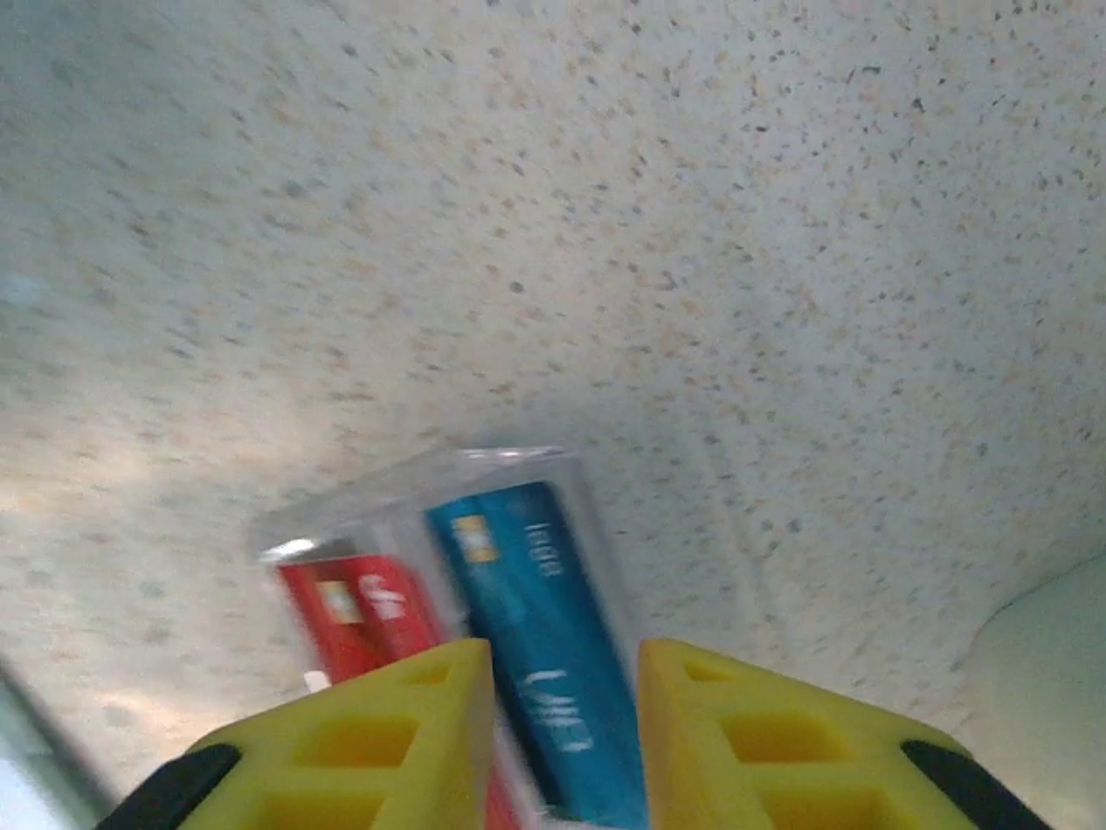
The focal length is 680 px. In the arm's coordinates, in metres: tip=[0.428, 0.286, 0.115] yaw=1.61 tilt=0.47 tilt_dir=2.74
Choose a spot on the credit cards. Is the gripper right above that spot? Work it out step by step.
Credit cards: pixel (519, 581)
Where the gripper would land: (515, 580)
Offset right in the image ≈ 0.001 m
Offset up in the image ≈ -0.001 m
Image right, in the arm's axes = (cos(yaw), sin(yaw)) = (cos(1.61), sin(1.61)) = (-0.039, 0.999)
Image up, in the arm's axes = (-sin(yaw), cos(yaw)) = (-0.999, -0.039)
Move = offset right × image right + offset up × image up = 0.001 × (-0.039, 0.999) + (-0.001) × (-0.999, -0.039) = (0.001, 0.001) m
Goal = tip + move = (0.428, 0.286) + (0.001, 0.001) = (0.429, 0.287) m
Length of the move = √(0.001² + 0.001²) = 0.001 m
Lined up (within 0.02 m)? 0.001 < 0.02, so yes
